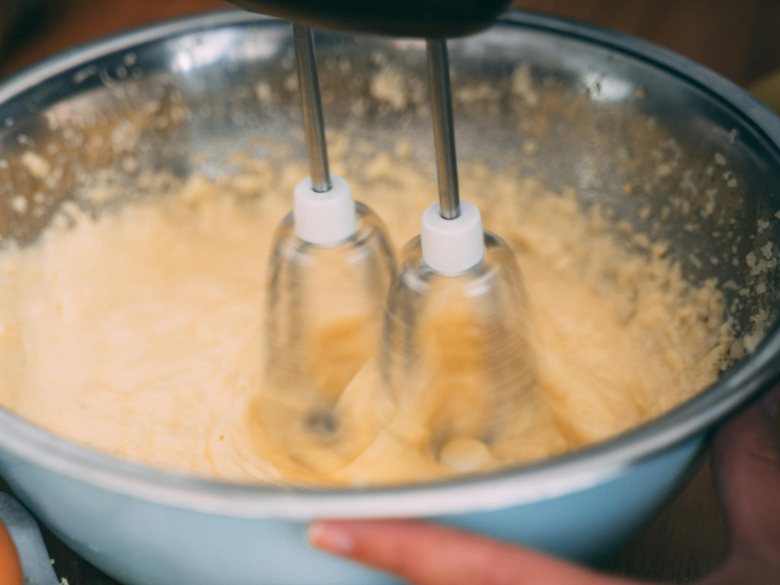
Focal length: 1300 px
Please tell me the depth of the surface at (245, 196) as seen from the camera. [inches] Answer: About 19.3 inches
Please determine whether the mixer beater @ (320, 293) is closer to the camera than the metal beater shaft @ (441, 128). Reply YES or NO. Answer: NO
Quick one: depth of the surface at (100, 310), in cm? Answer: About 46.0 centimeters
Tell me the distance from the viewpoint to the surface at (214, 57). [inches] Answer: About 17.8 inches
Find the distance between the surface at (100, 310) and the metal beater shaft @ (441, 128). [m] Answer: About 0.177 meters
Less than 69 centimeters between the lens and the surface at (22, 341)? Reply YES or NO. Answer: YES
